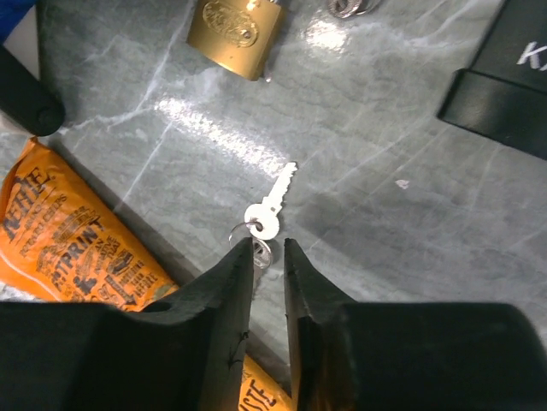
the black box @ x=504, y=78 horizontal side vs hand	right
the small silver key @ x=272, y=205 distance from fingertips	3 cm
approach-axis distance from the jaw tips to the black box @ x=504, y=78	1 cm
